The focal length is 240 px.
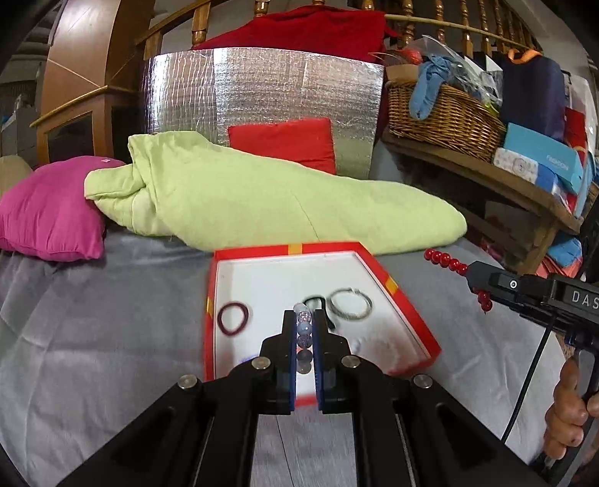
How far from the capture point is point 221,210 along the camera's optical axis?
0.372 metres

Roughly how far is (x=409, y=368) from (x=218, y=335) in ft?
0.756

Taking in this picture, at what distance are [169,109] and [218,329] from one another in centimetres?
89.6

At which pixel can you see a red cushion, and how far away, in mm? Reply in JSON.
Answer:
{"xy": [284, 142], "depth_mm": 847}

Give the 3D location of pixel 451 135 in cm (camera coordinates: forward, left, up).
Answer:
(58.0, -48.4, 35.4)

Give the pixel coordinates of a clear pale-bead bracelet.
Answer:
(303, 330)

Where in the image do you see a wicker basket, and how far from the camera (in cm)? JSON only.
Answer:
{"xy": [442, 115], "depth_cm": 56.7}

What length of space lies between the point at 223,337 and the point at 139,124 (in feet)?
3.113

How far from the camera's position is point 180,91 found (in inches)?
27.62

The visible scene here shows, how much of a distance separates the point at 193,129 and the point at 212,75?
9.41 inches

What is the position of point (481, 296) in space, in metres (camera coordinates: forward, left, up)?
(0.131, -0.133, -0.037)

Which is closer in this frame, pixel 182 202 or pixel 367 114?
pixel 182 202

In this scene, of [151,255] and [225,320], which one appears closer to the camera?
[225,320]

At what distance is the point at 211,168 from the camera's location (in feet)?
1.254

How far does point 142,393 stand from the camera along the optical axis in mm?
177

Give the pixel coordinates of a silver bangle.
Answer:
[350, 304]

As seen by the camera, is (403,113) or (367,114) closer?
(403,113)

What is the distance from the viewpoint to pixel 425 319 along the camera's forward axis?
0.310 meters

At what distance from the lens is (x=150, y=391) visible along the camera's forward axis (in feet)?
0.597

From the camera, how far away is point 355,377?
0.233 ft

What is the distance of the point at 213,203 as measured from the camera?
1.202 ft

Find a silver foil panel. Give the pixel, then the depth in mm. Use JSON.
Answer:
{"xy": [261, 88], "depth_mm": 778}

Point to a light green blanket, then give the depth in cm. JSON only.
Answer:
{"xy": [261, 195], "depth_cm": 39.0}
